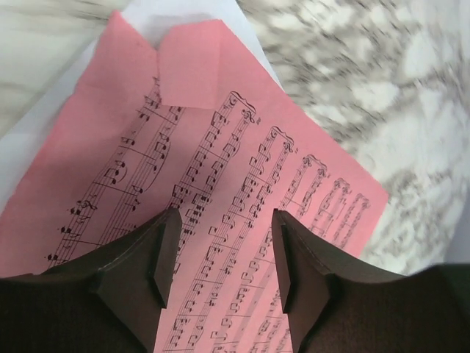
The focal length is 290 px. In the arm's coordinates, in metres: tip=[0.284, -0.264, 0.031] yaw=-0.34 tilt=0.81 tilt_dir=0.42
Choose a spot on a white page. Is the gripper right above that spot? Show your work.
White page: pixel (29, 140)
Where the gripper would land: (207, 206)
Gap right in the picture ≈ -0.074 m
Gap up in the picture ≈ 0.046 m
Picture right, in the arm's axes = (cos(yaw), sin(yaw)) = (cos(-0.34), sin(-0.34)) = (0.943, -0.333)
Picture up, in the arm's axes = (-sin(yaw), cos(yaw)) = (0.333, 0.943)
Move = gap right × picture right + gap up × picture up = -0.074 × (0.943, -0.333) + 0.046 × (0.333, 0.943) = (-0.054, 0.068) m
Target = tip + move = (0.284, -0.264) + (-0.054, 0.068) = (0.230, -0.196) m
Length of the move = √((-0.054)² + 0.068²) = 0.087 m
Lined up (within 0.02 m)? 0.087 ≥ 0.02, so no
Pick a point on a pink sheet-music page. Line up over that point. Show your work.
Pink sheet-music page: pixel (220, 147)
Where the gripper would land: (207, 206)
Gap right in the picture ≈ 0.009 m
Gap up in the picture ≈ 0.032 m
Picture right, in the arm's axes = (cos(yaw), sin(yaw)) = (cos(-0.34), sin(-0.34)) = (0.943, -0.333)
Picture up, in the arm's axes = (-sin(yaw), cos(yaw)) = (0.333, 0.943)
Move = gap right × picture right + gap up × picture up = 0.009 × (0.943, -0.333) + 0.032 × (0.333, 0.943) = (0.019, 0.027) m
Target = tip + move = (0.284, -0.264) + (0.019, 0.027) = (0.303, -0.237) m
Length of the move = √(0.019² + 0.027²) = 0.033 m
Lined up to begin with (within 0.02 m)? 0.033 ≥ 0.02, so no
